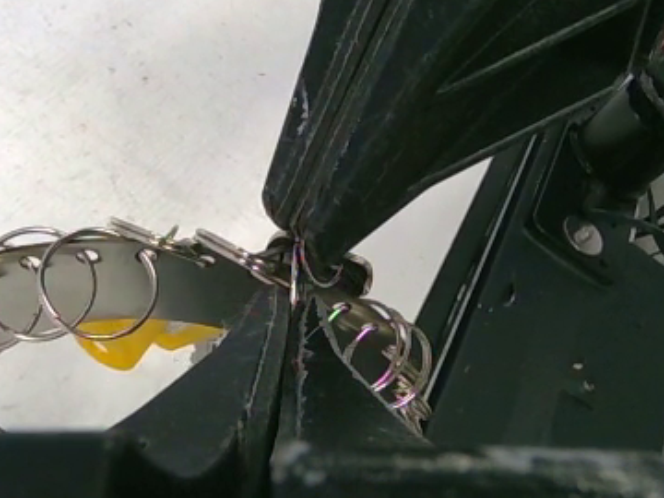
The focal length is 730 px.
How far from the camera would you say the spot at (569,445) is?
A: 38.8 cm B: 64.9 cm
Answer:
A
Work out how far the spot at (613,345) is from the camera's viewpoint.
A: 24.3 cm B: 44.1 cm
Answer:
B
Estimate the camera's range to the spot at (572,332).
A: 43.2 cm B: 25.3 cm
Answer:
A
What depth would a depth sensor at the camera report for the spot at (550,50)?
A: 15.4 cm B: 9.9 cm C: 4.0 cm D: 6.3 cm
Answer:
A
